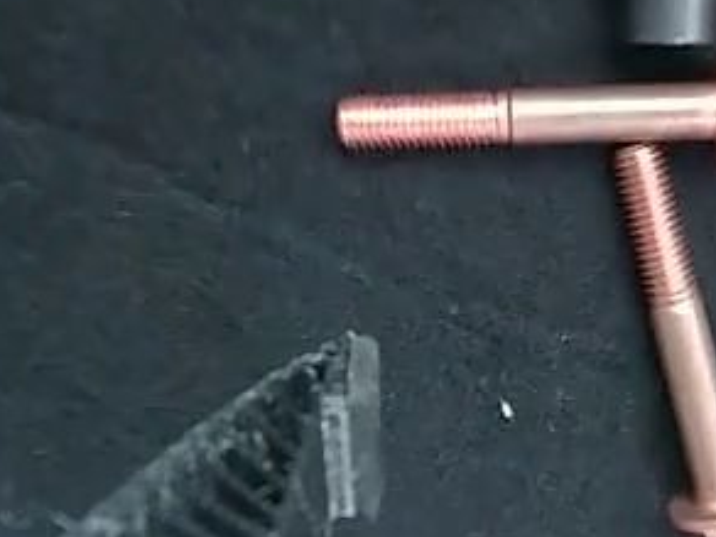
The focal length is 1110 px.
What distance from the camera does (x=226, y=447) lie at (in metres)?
0.11

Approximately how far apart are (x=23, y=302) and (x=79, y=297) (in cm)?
1.1

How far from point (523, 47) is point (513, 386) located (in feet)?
0.21

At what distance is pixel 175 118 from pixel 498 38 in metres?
0.06

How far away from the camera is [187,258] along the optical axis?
0.723 feet

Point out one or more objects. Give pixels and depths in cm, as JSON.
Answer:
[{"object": "cross bolt", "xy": [557, 118], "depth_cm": 19.5}]

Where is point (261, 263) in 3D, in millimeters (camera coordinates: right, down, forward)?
(-19, -1, 218)

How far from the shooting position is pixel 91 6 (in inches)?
8.40

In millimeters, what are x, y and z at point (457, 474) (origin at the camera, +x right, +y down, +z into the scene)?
(20, 40, 220)

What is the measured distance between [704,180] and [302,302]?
80 mm

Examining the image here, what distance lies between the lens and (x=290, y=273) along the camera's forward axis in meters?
0.22

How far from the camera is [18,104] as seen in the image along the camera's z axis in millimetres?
219

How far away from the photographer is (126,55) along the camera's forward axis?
0.21 meters

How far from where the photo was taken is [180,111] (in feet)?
0.70

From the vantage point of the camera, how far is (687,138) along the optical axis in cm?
19.4
